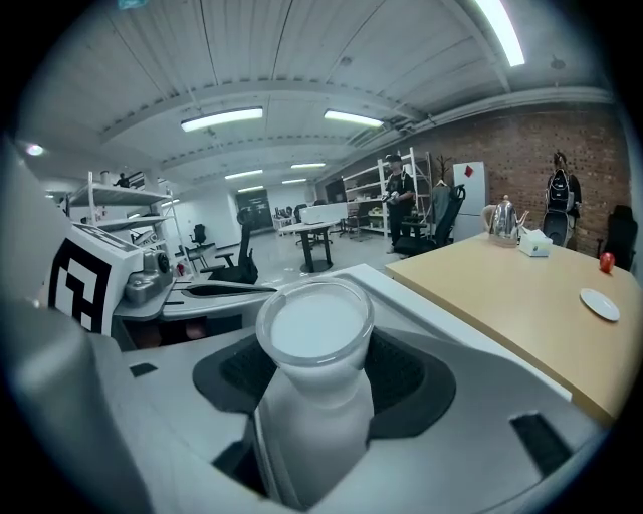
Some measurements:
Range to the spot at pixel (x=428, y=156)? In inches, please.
approx. 100.6 in

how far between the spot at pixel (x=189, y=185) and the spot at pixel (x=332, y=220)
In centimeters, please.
approx. 526.4 cm

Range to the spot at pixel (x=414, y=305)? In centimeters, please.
approx. 26.6 cm

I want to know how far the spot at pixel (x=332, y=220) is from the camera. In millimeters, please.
approx. 2258 mm

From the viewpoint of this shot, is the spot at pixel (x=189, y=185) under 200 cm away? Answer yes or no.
no

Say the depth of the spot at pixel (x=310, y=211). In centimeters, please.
approx. 213.8 cm

